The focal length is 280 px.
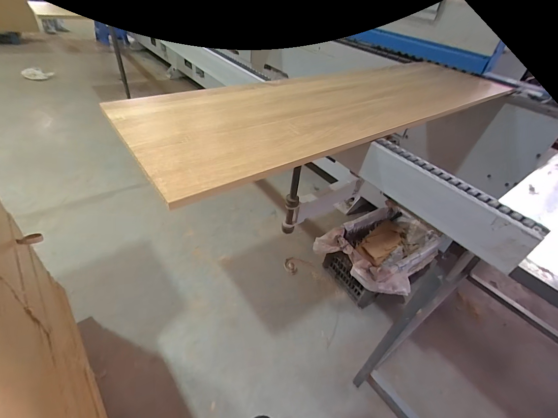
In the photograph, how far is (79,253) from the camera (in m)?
1.271

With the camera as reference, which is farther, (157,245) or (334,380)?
(157,245)

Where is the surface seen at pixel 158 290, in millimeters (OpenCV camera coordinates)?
(-508, 344, 1175)

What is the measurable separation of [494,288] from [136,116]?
1.516 m

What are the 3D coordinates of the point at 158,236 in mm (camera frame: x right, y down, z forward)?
(-608, 138, 1412)

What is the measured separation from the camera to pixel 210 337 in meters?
1.112

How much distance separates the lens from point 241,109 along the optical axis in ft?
1.952

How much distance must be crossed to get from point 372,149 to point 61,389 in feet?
2.682

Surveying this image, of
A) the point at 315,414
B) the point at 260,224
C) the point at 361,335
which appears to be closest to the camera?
the point at 315,414

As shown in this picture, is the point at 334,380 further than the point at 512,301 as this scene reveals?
No

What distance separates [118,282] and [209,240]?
444mm

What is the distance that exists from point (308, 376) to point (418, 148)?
1.047 metres

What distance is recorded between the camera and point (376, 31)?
46.84 inches

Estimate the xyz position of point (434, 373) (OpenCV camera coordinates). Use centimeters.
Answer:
(60.4, 63.9, 108.5)

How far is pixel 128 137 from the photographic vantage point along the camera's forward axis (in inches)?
18.62

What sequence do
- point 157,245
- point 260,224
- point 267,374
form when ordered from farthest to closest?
point 260,224 → point 157,245 → point 267,374

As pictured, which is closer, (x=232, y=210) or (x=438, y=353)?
(x=438, y=353)

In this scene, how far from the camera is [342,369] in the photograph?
1070 mm

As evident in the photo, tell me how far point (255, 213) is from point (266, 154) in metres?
1.147

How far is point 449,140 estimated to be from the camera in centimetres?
110.9

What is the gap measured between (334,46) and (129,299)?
1507mm

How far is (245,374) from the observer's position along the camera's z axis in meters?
1.023

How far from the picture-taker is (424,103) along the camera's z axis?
0.741 m
